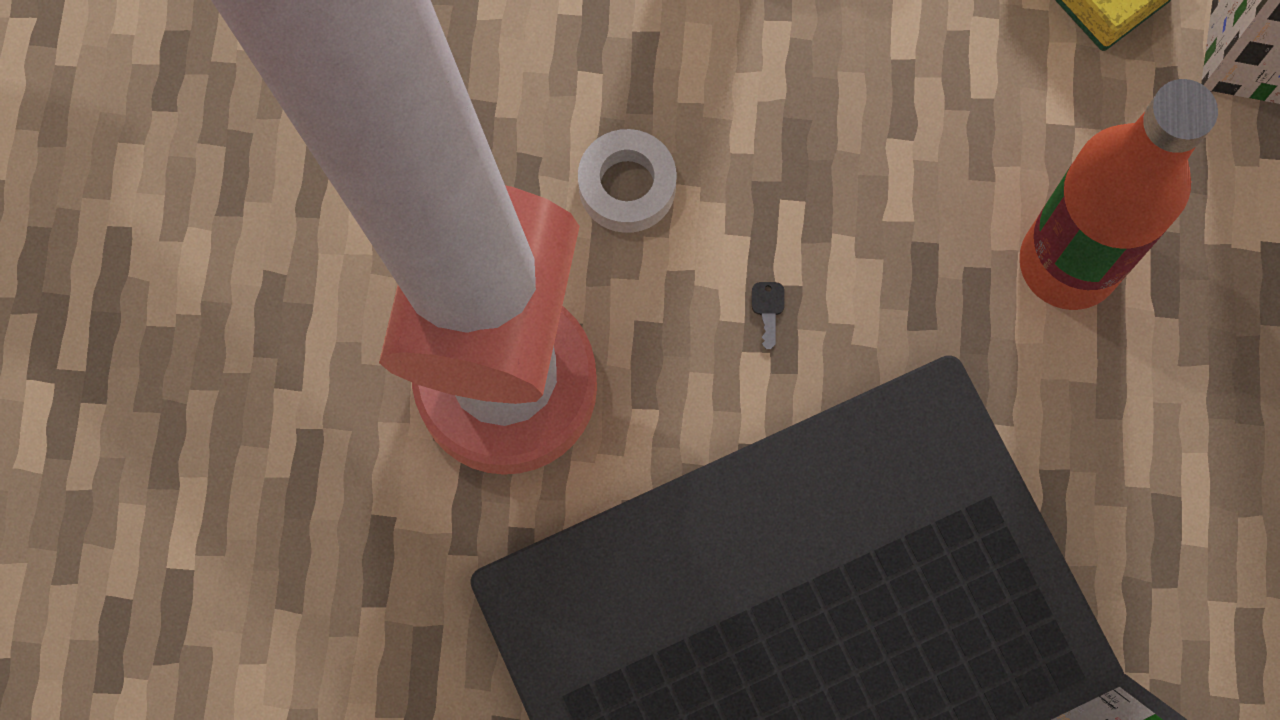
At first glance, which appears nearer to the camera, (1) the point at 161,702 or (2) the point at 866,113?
(1) the point at 161,702

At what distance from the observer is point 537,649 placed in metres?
0.996

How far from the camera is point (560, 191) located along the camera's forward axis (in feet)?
3.530

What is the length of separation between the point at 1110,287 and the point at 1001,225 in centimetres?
8.0

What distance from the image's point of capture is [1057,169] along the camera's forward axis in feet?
3.543

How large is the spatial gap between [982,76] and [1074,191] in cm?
18.2

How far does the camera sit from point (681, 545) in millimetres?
1011

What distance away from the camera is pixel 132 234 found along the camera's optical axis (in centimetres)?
106.9

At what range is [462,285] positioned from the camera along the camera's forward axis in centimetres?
75.9

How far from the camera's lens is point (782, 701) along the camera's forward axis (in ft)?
3.243

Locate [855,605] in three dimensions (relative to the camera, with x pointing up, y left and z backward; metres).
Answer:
(-0.135, -0.119, -1.002)

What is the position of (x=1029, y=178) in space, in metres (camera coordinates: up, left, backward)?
(0.108, -0.231, -1.078)

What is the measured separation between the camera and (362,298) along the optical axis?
1.059 m

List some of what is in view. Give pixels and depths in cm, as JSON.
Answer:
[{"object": "key", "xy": [768, 308], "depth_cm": 105.5}]

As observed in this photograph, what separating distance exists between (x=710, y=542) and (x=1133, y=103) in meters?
0.371

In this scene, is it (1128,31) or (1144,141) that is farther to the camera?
(1128,31)

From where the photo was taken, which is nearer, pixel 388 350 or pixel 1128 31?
pixel 388 350

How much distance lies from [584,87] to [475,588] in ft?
1.012
